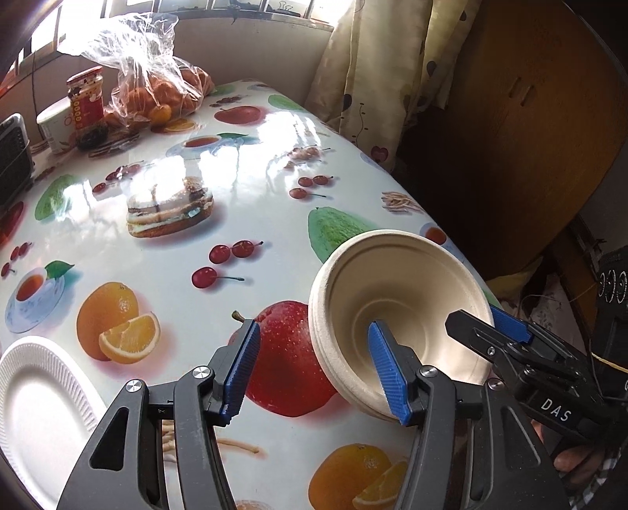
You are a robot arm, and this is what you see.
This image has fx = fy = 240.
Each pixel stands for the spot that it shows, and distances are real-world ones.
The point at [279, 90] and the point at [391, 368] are 75.8 centimetres apart.
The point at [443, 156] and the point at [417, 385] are 95.8 centimetres apart.
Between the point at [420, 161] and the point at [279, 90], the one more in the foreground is the point at [279, 90].
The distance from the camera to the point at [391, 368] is 8.0 centimetres.
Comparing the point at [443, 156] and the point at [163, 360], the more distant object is the point at [443, 156].
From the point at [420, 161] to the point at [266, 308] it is 94.1 centimetres.
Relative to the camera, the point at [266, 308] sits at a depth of 17.8 centimetres.
